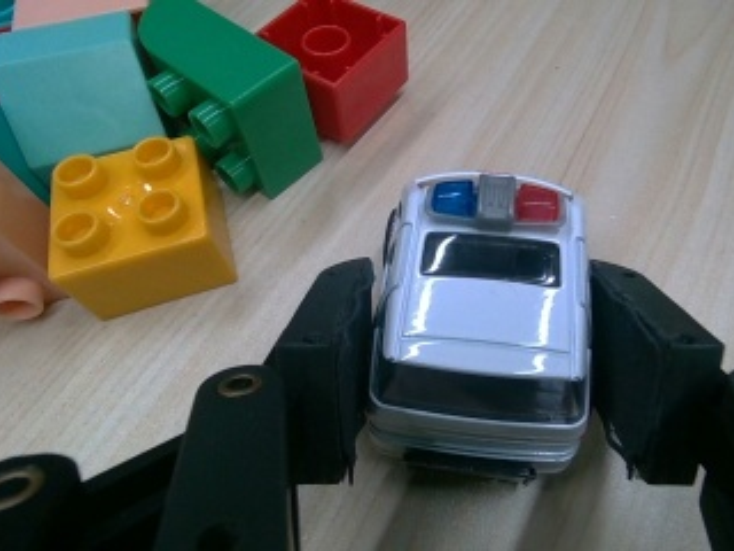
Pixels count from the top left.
> To bring the teal brick seen at (65, 74) to the car, should the robot move it toward the left or the right side of the image?
[A] left
[B] right
B
> Is the car wider than 6 centimeters across?
[A] Yes
[B] No
B
> Against the car, is the teal brick seen at (65, 74) farther from or nearer to the camera? Pick farther or closer.
[A] farther
[B] closer
A
> In this photo, which way must the car travel vertically to reach the teal brick seen at (65, 74): up or down?
[A] up
[B] down
A
